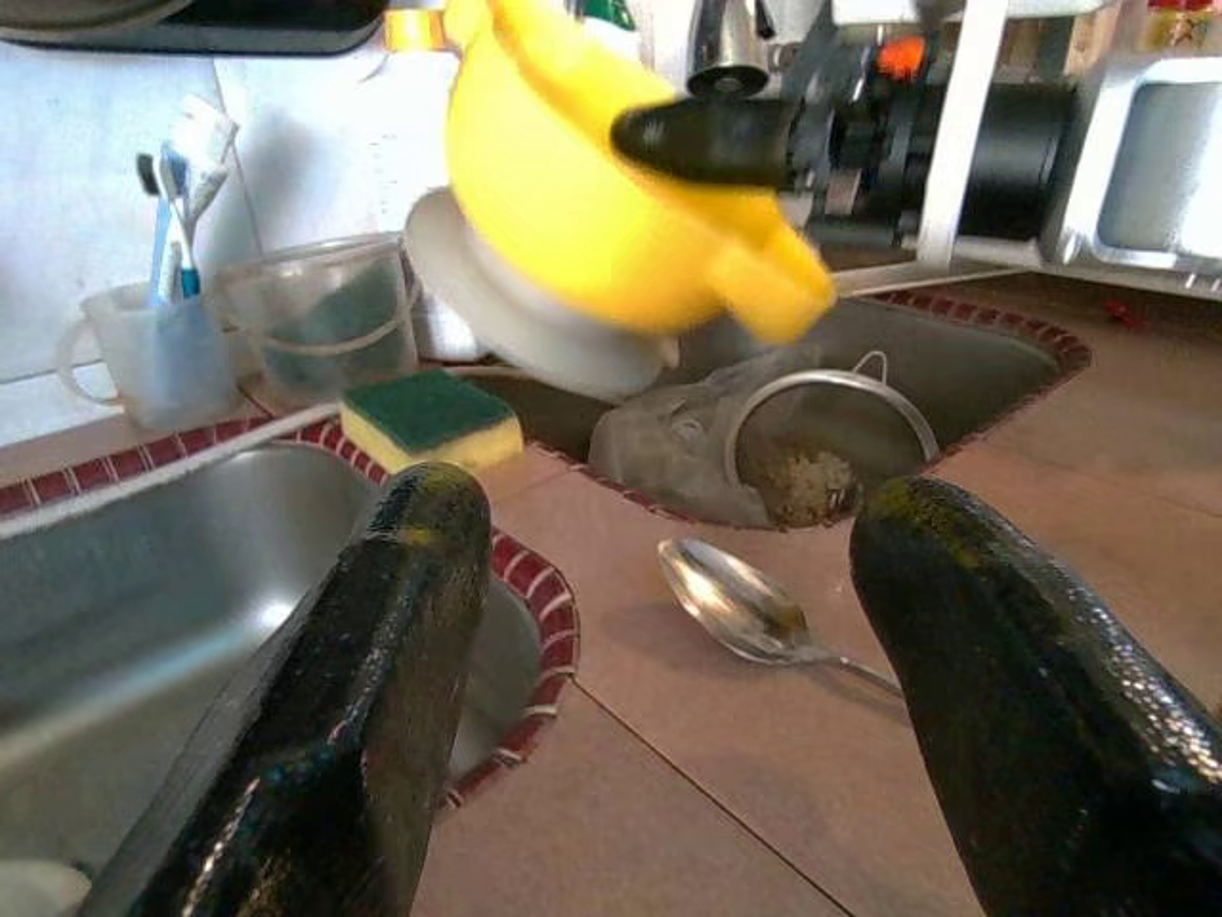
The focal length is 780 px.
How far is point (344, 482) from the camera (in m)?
0.452
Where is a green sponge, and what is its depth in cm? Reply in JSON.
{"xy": [430, 419], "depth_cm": 42.3}
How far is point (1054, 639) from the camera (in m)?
0.066
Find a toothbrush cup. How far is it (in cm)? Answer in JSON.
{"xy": [155, 352], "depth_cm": 45.0}
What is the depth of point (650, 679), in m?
0.276
